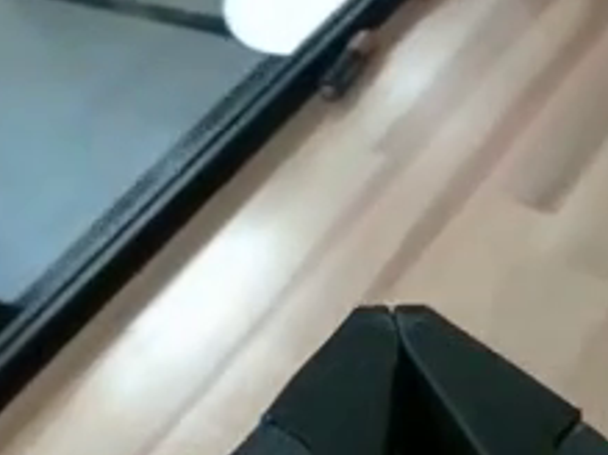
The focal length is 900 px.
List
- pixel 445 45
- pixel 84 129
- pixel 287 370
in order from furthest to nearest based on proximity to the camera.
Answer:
1. pixel 84 129
2. pixel 445 45
3. pixel 287 370

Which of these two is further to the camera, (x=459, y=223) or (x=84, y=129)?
(x=84, y=129)

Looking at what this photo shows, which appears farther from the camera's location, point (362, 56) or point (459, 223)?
point (362, 56)

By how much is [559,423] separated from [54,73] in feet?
9.32

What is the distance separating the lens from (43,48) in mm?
2899

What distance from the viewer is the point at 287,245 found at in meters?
0.45

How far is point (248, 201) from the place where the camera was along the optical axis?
0.48m

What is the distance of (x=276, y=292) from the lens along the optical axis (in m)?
0.43

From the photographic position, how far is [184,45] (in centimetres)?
255.3

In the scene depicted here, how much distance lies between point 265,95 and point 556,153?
0.589 feet

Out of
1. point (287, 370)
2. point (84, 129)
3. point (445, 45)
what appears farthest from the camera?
point (84, 129)

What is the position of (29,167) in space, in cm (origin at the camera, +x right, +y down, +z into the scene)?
(-73.2, -16.1, 240.5)

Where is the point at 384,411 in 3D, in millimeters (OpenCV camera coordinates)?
(7, 16, 77)

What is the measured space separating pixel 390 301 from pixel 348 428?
12.83 inches

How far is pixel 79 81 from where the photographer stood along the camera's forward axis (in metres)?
2.65

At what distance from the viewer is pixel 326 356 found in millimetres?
90

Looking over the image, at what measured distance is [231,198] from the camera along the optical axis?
493mm

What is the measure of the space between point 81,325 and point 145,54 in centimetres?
224.9

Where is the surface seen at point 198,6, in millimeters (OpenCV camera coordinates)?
(-317, -666, 2691)

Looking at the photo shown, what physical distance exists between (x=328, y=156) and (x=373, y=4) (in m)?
0.12

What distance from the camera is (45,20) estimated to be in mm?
3051

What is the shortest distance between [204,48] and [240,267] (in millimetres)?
2125
